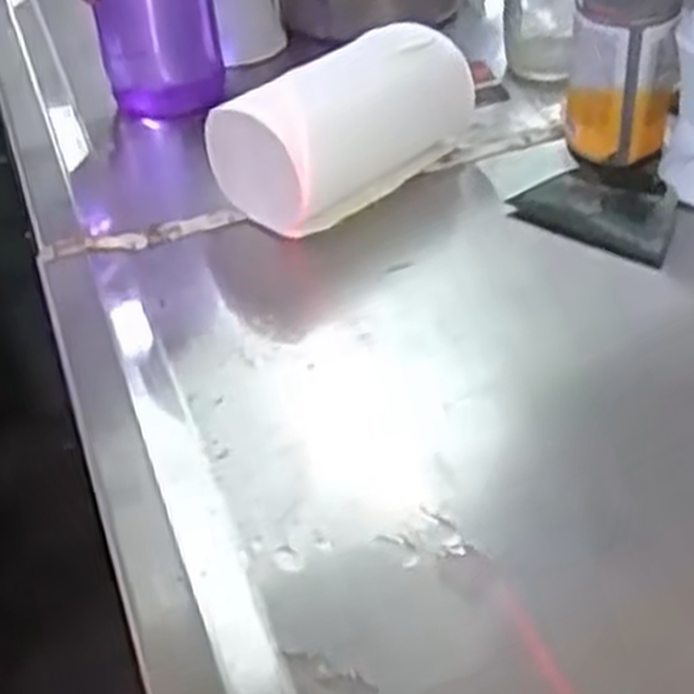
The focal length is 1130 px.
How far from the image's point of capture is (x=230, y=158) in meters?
0.572

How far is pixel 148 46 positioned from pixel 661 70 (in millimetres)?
301

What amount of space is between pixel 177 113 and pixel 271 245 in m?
0.153

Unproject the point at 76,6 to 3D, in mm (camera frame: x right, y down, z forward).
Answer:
(-266, -335, 1089)

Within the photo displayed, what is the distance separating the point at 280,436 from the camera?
0.461 m

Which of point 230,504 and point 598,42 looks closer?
point 230,504

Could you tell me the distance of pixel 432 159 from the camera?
2.005ft

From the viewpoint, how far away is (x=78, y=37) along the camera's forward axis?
1.139m

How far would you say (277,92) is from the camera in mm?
582

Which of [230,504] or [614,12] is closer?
[230,504]

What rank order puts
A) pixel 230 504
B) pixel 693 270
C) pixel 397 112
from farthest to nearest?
pixel 397 112, pixel 693 270, pixel 230 504

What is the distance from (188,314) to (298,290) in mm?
56

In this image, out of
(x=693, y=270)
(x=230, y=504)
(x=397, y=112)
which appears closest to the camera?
(x=230, y=504)

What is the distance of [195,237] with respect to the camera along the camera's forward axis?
58.2 cm

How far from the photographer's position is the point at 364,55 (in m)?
0.586

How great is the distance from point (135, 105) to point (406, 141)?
0.183 meters

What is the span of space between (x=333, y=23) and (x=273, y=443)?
0.369 metres

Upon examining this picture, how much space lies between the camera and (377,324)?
0.515 m

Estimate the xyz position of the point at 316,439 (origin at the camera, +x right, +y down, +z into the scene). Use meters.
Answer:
(-0.012, 0.037, 0.459)

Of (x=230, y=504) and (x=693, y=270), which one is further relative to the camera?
(x=693, y=270)

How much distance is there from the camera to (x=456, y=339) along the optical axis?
1.635 ft

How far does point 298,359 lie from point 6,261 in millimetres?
1604

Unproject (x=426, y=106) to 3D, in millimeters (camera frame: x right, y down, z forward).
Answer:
(42, -128, 596)
